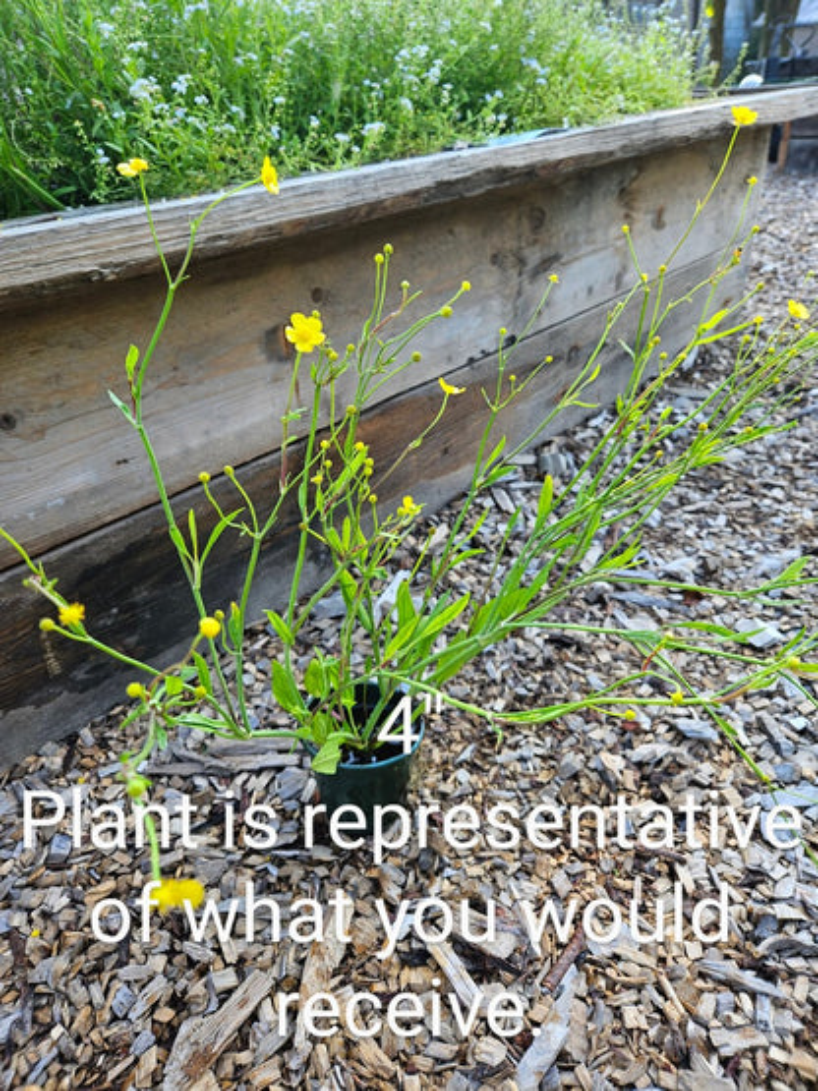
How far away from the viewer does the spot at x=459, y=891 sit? 36 inches
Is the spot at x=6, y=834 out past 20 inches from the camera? Yes
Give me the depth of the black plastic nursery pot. 35 inches
